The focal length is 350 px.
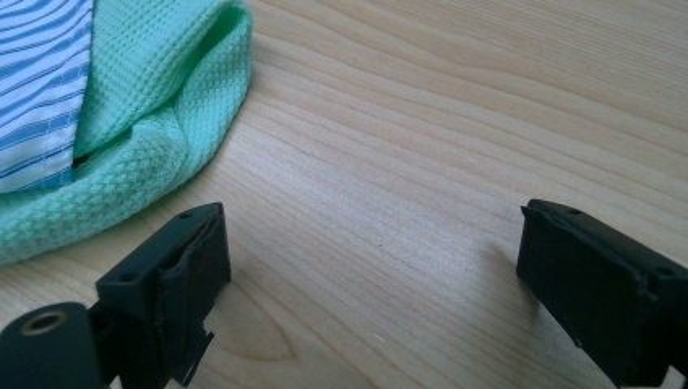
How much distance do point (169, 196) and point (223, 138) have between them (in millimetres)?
27

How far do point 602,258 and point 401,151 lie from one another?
69mm

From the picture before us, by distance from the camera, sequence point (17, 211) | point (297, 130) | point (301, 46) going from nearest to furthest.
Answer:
point (17, 211) → point (297, 130) → point (301, 46)

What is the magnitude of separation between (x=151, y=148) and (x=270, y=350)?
0.222 feet

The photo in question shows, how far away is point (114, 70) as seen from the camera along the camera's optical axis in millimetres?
116

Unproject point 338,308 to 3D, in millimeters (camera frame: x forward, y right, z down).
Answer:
(96, -1, 31)

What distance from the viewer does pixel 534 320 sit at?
0.312 feet

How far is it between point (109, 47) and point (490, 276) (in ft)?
0.469

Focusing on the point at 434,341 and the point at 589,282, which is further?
the point at 434,341

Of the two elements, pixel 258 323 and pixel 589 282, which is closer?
pixel 589 282

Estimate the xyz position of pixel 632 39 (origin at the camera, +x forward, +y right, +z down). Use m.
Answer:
(0.147, 0.121, -0.065)

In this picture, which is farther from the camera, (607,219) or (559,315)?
(607,219)

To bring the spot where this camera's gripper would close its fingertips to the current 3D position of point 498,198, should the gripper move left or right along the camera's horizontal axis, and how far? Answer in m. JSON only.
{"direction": "right", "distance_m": 0.041}

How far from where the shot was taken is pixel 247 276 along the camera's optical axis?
3.96 inches

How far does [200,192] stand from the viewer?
114 millimetres

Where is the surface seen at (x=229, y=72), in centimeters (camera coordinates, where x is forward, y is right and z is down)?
(12.7, -4.1, -4.4)

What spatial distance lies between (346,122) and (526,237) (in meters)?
0.071

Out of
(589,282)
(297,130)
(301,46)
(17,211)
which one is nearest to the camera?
(589,282)

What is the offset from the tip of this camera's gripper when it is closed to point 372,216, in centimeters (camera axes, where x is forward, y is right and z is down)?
(-0.3, 0.0, 0.0)

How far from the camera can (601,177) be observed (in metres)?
0.116

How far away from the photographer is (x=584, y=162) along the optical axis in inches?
4.66

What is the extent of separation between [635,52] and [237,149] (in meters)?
0.163

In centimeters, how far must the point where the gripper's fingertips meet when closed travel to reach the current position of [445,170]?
2.9

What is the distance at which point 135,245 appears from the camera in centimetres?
10.5

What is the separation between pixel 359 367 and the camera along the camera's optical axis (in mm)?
90

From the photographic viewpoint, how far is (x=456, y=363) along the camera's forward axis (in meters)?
0.090

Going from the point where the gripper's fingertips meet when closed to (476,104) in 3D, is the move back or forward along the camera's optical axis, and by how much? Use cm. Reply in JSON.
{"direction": "forward", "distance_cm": 1.8}
